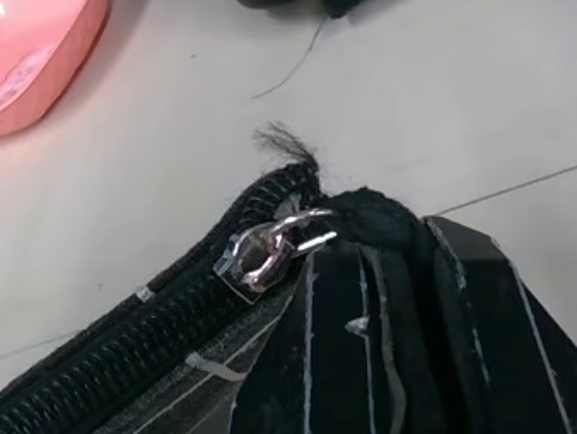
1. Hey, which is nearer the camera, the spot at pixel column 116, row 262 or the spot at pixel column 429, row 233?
the spot at pixel column 429, row 233
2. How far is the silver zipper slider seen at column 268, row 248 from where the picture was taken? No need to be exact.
approximately 100 mm
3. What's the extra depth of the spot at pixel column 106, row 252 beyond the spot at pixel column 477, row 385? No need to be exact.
approximately 218 mm
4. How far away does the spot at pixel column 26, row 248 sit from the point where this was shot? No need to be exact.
approximately 305 mm
